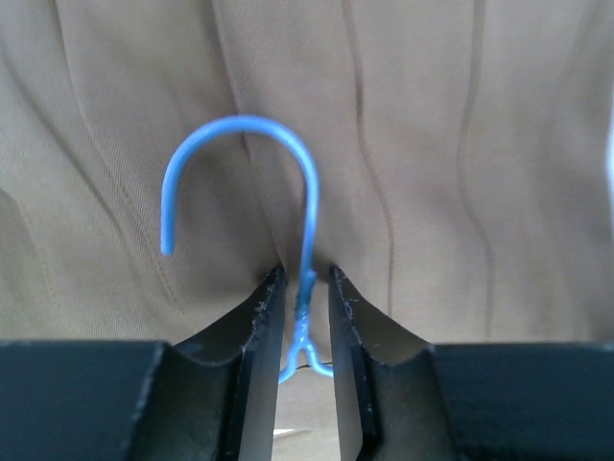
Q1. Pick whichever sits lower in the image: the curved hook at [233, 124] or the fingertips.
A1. The fingertips are lower in the image.

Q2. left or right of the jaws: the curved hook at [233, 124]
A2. Should be left.

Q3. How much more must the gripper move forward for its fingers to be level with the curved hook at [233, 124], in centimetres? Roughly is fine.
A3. 3 centimetres from the fingertips.

